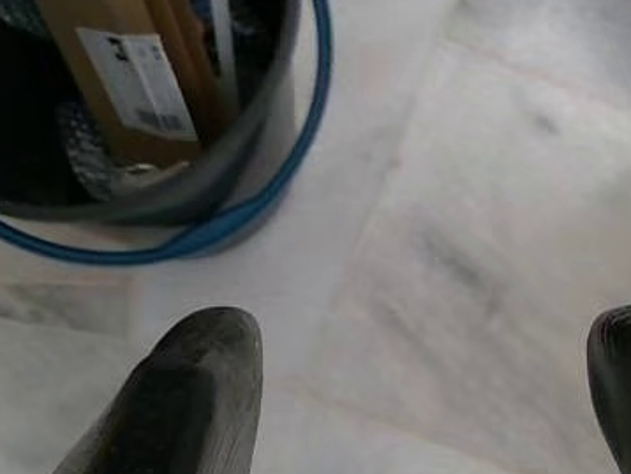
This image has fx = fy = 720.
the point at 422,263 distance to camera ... 27.7 inches.
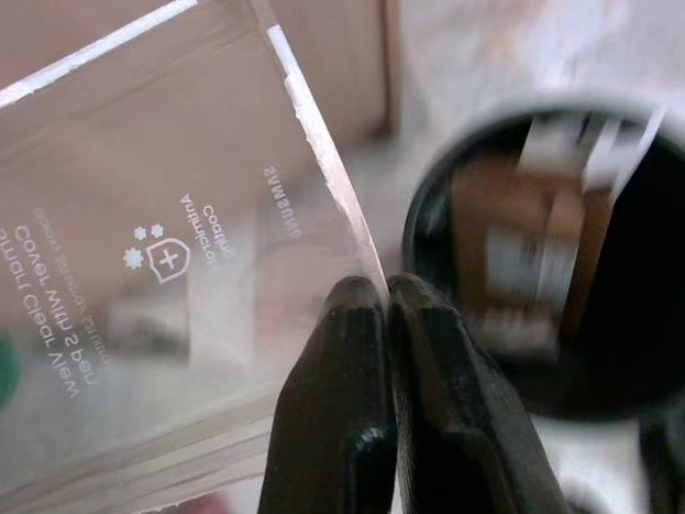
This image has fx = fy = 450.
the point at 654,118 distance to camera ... 15.4 inches.
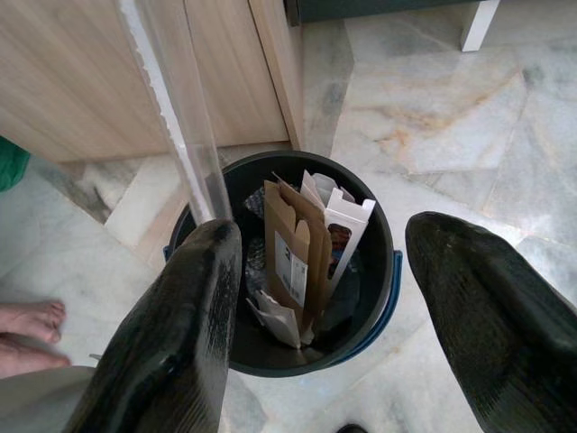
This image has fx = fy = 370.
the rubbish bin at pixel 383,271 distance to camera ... 18.0 inches.
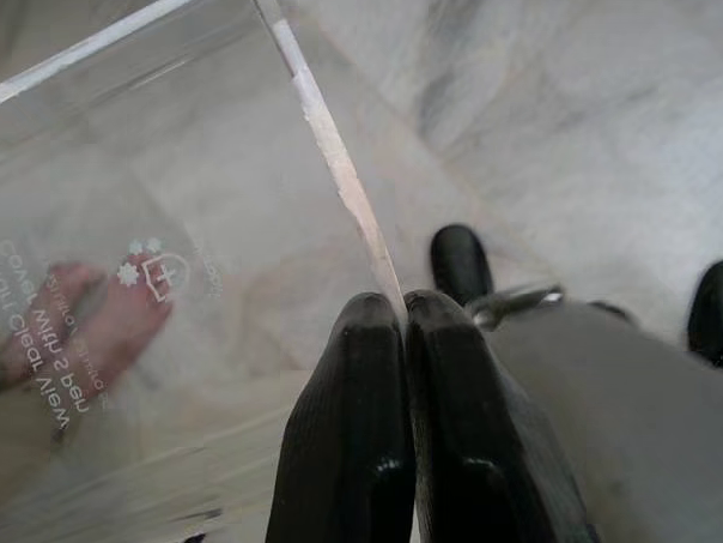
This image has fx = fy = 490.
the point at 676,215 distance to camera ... 23.7 inches.
